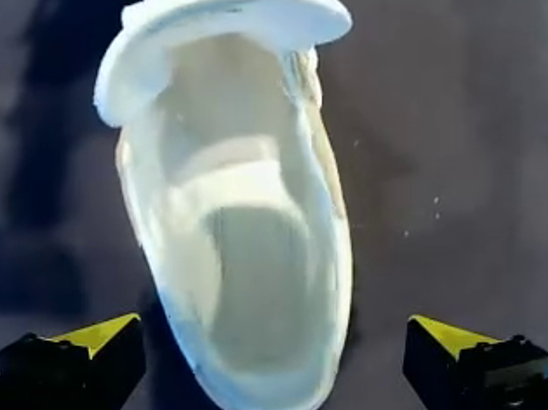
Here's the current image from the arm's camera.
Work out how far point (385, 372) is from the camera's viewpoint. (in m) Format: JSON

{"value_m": 0.237}

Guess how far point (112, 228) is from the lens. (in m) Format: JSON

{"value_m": 0.228}

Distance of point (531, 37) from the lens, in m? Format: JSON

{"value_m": 0.257}

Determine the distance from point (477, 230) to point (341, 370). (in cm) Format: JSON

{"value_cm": 14.4}

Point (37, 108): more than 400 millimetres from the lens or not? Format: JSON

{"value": false}

